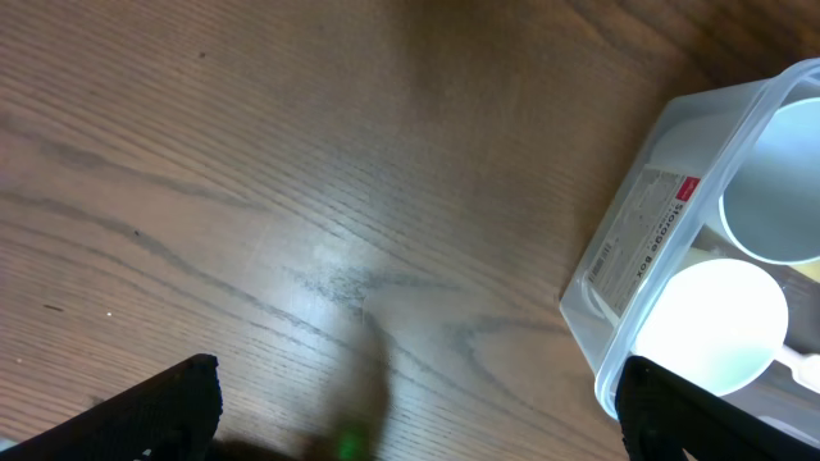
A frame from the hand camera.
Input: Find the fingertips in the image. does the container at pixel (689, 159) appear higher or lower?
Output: higher
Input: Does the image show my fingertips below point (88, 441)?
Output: no
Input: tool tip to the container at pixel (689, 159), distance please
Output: 192 millimeters
